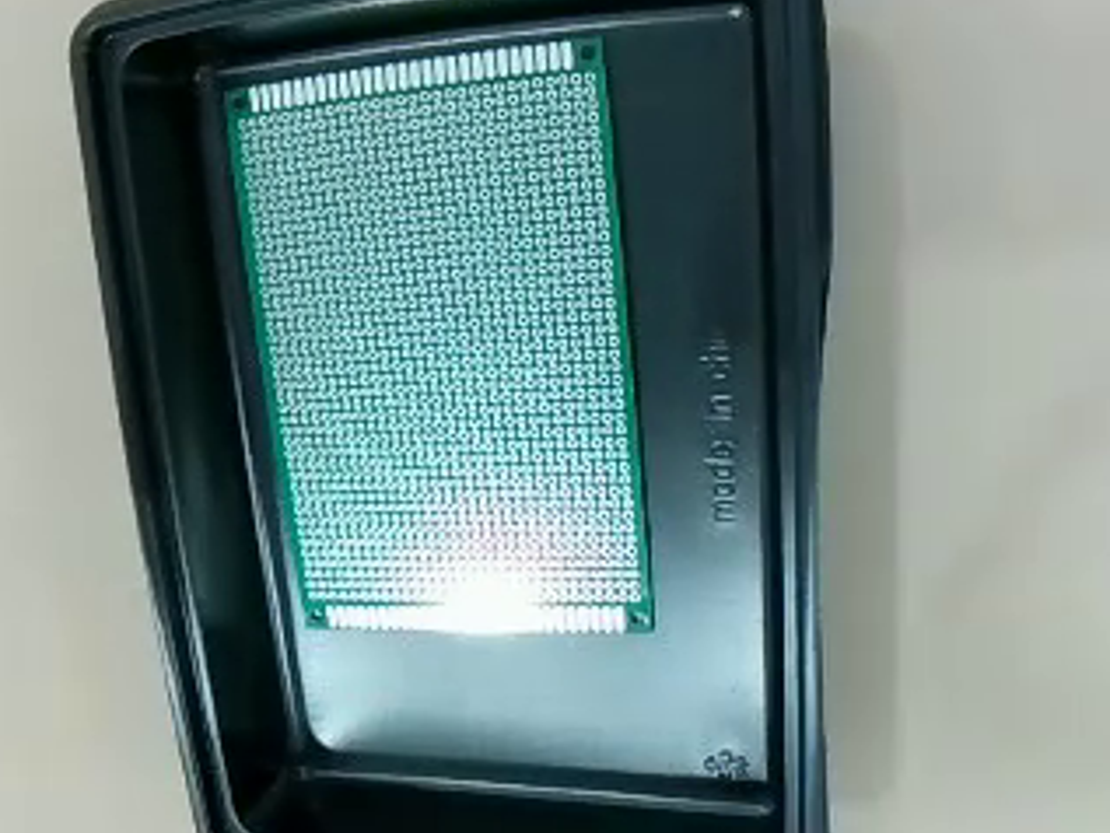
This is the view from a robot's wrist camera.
Measured along its longest side, the thin green rectangular circuit board at [428, 197] is about twelve centimetres.
The Euclidean distance from the thin green rectangular circuit board at [428, 197] to the black tray at [632, 775] measures thirteen centimetres.
